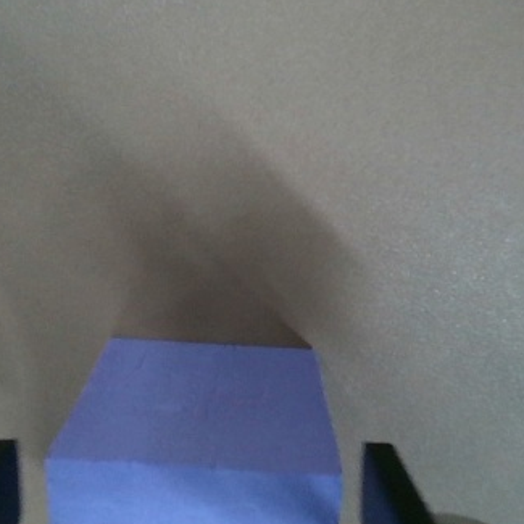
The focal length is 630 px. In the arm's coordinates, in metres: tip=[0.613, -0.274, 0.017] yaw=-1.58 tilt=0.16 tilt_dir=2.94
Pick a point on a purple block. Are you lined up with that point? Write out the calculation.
Purple block: pixel (194, 473)
Going straight down, the gripper lands at: (190, 481)
Offset right in the picture ≈ 0.005 m
Offset up in the picture ≈ 0.025 m
Picture right, in the arm's axes = (cos(yaw), sin(yaw)) = (cos(-1.58), sin(-1.58)) = (-0.009, -1.000)
Picture up, in the arm's axes = (-sin(yaw), cos(yaw)) = (1.000, -0.009)
Move = offset right × picture right + offset up × picture up = 0.005 × (-0.009, -1.000) + 0.025 × (1.000, -0.009) = (0.025, -0.005) m
Goal = tip + move = (0.613, -0.274) + (0.025, -0.005) = (0.638, -0.279) m
Distance to move = √(0.025² + (-0.005)²) = 0.025 m
Lined up (within 0.02 m)? 0.025 ≥ 0.02, so no
